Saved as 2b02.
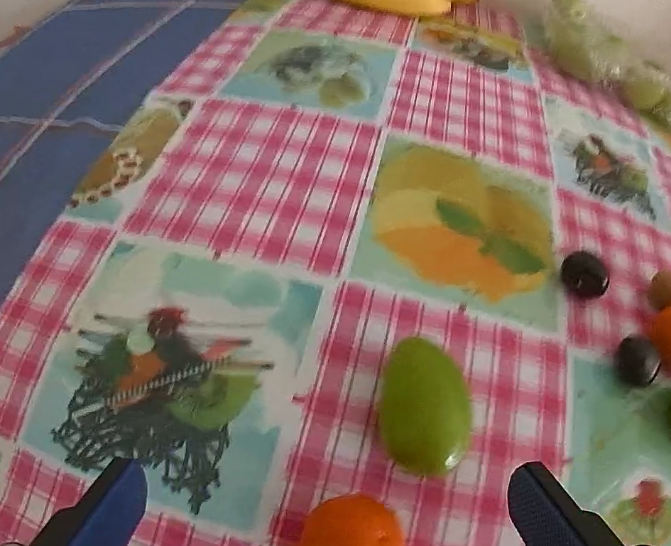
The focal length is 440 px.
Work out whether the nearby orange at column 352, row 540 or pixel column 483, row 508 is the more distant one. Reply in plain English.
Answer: Pixel column 483, row 508 is further away.
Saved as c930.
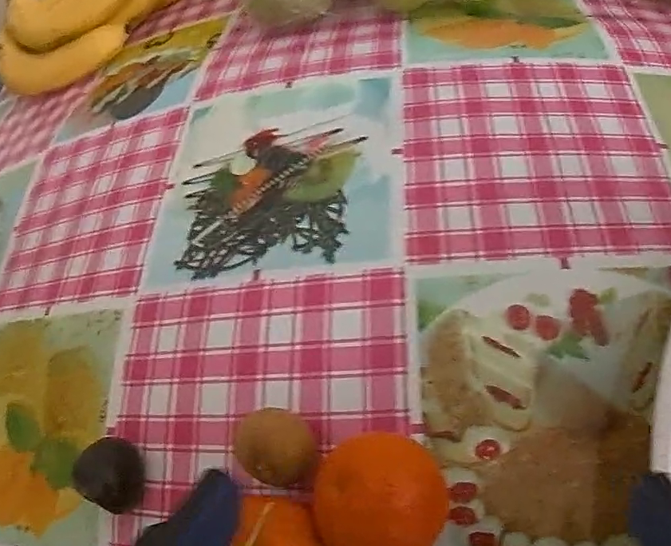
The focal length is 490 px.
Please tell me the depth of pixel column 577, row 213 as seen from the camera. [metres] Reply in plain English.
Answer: Close to 0.185 metres.
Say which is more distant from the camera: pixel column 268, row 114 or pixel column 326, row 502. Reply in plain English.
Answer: Looks like pixel column 268, row 114.
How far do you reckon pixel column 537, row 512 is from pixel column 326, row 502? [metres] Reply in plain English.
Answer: Approximately 0.069 metres.
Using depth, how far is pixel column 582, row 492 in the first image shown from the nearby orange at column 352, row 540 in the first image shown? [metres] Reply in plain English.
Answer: About 0.118 metres, straight-line.
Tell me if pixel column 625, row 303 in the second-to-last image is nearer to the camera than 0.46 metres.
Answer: Yes.
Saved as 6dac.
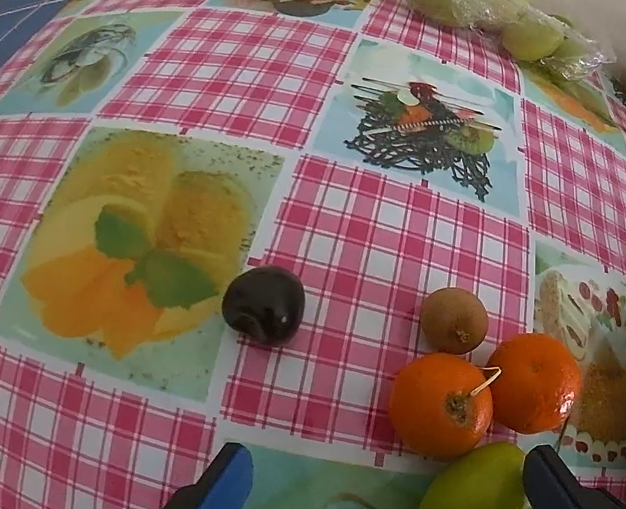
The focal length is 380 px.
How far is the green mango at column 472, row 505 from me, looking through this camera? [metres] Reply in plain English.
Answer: It's 0.091 metres away.
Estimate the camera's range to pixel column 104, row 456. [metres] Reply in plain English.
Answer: That's 0.113 metres.
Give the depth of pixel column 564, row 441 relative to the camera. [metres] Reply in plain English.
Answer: I'd say 0.131 metres.
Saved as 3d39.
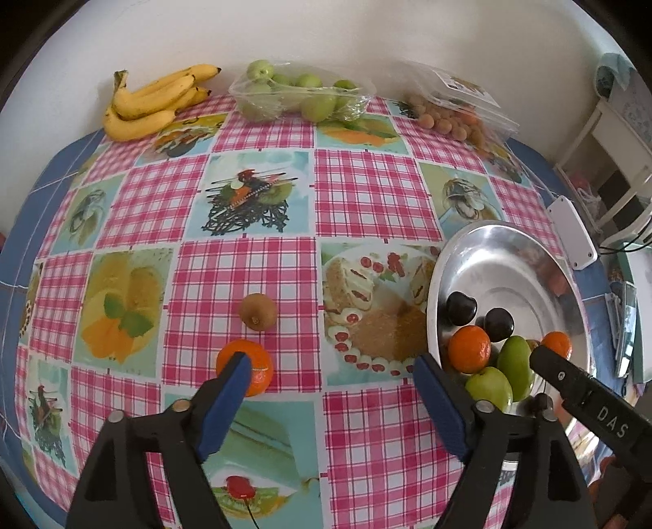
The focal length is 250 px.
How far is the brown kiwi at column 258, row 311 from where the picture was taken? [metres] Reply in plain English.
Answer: The camera is 0.159 metres from the brown kiwi at column 258, row 311.
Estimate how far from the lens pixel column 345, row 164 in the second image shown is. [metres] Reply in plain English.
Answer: 0.224 metres, roughly.
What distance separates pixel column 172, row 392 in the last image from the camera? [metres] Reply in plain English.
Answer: Maybe 0.147 metres.
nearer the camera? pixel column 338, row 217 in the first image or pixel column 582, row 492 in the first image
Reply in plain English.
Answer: The closer one is pixel column 582, row 492 in the first image.
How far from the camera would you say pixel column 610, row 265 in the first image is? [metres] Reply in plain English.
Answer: Roughly 0.238 metres.
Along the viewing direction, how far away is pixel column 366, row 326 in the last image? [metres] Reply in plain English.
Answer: I'd say 0.185 metres.
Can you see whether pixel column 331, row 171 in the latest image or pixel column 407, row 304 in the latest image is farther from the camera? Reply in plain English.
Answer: Pixel column 331, row 171 in the latest image is the farther one.
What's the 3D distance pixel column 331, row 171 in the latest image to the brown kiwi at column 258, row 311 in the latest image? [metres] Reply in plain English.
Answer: About 0.170 metres, straight-line.
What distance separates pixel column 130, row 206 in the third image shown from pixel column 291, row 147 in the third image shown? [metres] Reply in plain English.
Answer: About 0.080 metres.
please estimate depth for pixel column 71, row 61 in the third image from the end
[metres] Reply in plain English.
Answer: Roughly 0.336 metres.
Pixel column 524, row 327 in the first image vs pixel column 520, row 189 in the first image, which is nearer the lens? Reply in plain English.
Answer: Pretty sure it's pixel column 524, row 327 in the first image.
